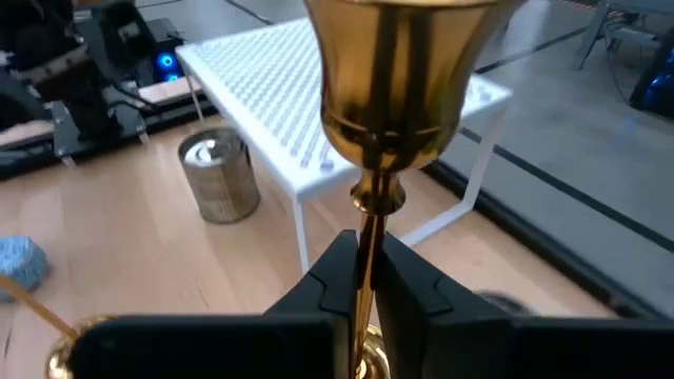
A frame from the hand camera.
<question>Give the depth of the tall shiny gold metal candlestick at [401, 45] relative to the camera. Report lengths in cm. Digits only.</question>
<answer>6.1</answer>
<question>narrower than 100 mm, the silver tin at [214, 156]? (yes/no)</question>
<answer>Yes.</answer>
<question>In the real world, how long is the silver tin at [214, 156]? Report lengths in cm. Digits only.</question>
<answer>11.0</answer>
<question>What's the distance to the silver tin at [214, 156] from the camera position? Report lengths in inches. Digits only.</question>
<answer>14.3</answer>
